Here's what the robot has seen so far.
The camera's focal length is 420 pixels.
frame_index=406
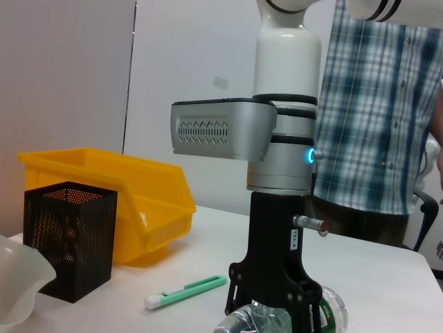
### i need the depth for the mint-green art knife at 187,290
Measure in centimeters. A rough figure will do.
Roughly 49 cm.

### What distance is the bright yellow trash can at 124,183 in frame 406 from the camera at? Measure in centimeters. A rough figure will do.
51 cm or so.

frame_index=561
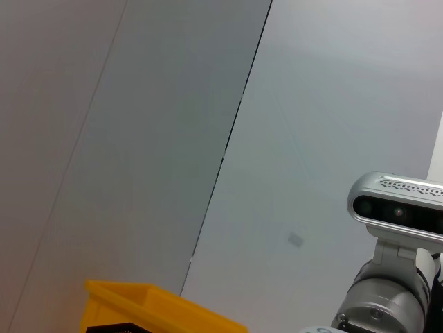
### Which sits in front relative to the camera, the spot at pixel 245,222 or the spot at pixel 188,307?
The spot at pixel 188,307 sits closer.

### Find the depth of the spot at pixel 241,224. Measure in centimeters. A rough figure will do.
Depth: 88 cm.

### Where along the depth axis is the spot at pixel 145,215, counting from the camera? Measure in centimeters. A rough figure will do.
Estimated at 71 cm.

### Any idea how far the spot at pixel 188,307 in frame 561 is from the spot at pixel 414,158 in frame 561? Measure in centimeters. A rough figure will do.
About 51 cm apart.

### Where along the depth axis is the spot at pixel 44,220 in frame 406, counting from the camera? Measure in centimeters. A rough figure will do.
Close to 45 cm.

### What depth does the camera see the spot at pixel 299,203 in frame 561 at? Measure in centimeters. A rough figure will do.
About 85 cm.

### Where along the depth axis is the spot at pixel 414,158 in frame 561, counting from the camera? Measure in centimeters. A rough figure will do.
The spot at pixel 414,158 in frame 561 sits about 81 cm away.

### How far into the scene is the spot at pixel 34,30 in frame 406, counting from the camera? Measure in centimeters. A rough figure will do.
Depth: 63 cm.

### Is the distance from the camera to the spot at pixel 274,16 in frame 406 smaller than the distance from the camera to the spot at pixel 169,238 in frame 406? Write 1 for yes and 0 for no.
1

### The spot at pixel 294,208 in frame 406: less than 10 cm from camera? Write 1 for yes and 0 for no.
0

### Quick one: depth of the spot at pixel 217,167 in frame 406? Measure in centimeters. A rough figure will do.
It's 90 cm away.

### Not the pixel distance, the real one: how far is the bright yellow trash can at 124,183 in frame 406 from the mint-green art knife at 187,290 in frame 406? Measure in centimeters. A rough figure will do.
15 cm or so.

